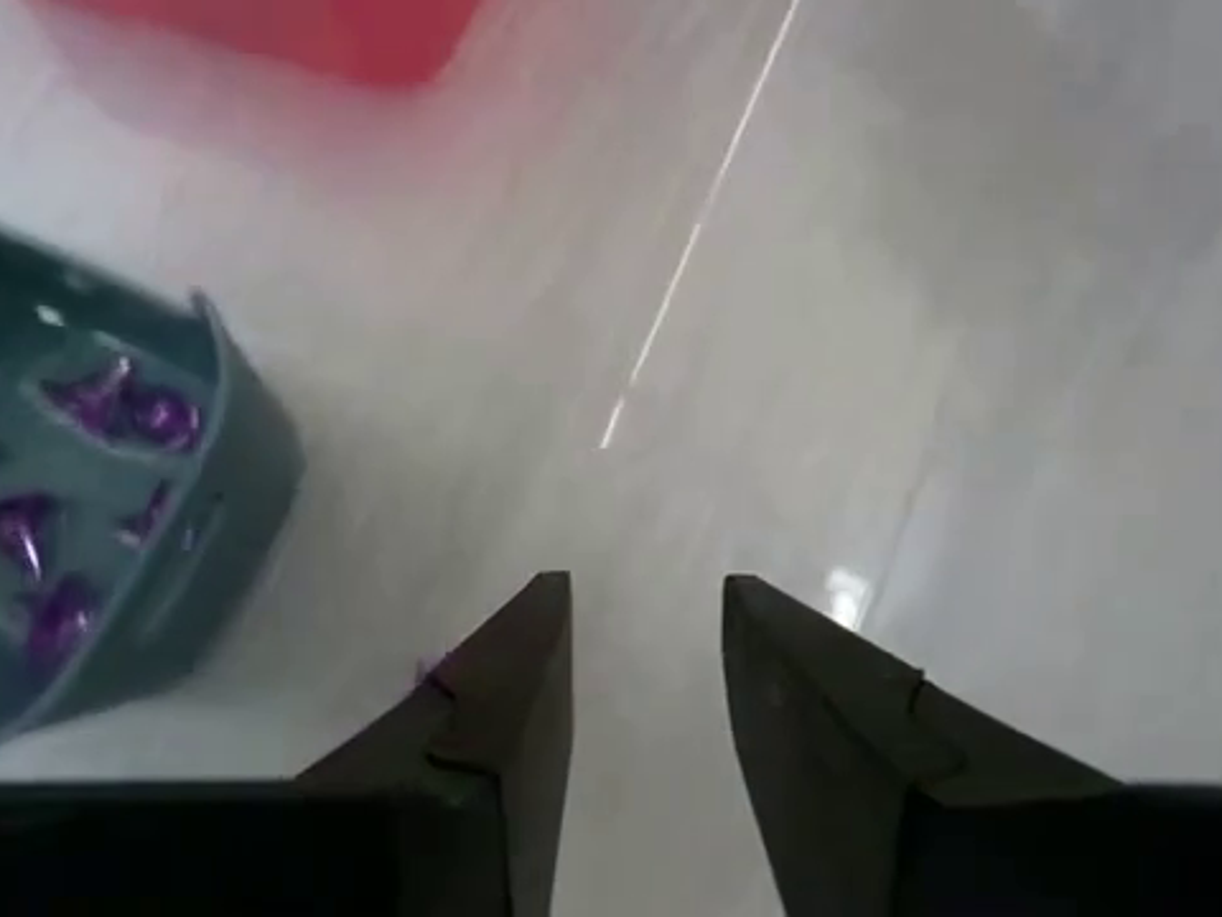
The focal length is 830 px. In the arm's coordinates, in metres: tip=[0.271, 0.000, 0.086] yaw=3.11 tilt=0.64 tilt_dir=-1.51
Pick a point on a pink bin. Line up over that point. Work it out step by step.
Pink bin: at (378, 42)
Spot straight below the gripper: (645, 657)
Error right in the picture ≈ -0.078 m
Error up in the picture ≈ 0.183 m
Picture right, in the arm's axes = (cos(yaw), sin(yaw)) = (cos(3.11), sin(3.11)) = (-1.000, 0.032)
Picture up, in the arm's axes = (-sin(yaw), cos(yaw)) = (-0.032, -1.000)
Move = error right × picture right + error up × picture up = -0.078 × (-1.000, 0.032) + 0.183 × (-0.032, -1.000) = (0.072, -0.185) m
New position = tip + move = (0.271, 0.000) + (0.072, -0.185) = (0.343, -0.185) m
Distance to move = √(0.072² + (-0.185)²) = 0.199 m
Already lined up (within 0.02 m)? 0.199 ≥ 0.02, so no
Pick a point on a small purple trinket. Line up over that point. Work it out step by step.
Small purple trinket: at (11, 523)
Spot straight below the gripper: (645, 657)
Error right in the picture ≈ -0.165 m
Error up in the picture ≈ 0.034 m
Picture right, in the arm's axes = (cos(yaw), sin(yaw)) = (cos(3.11), sin(3.11)) = (-1.000, 0.032)
Picture up, in the arm's axes = (-sin(yaw), cos(yaw)) = (-0.032, -1.000)
Move = error right × picture right + error up × picture up = -0.165 × (-1.000, 0.032) + 0.034 × (-0.032, -1.000) = (0.164, -0.039) m
New position = tip + move = (0.271, 0.000) + (0.164, -0.039) = (0.435, -0.039) m
Distance to move = √(0.164² + (-0.039)²) = 0.169 m
Already lined up (within 0.02 m)? 0.169 ≥ 0.02, so no
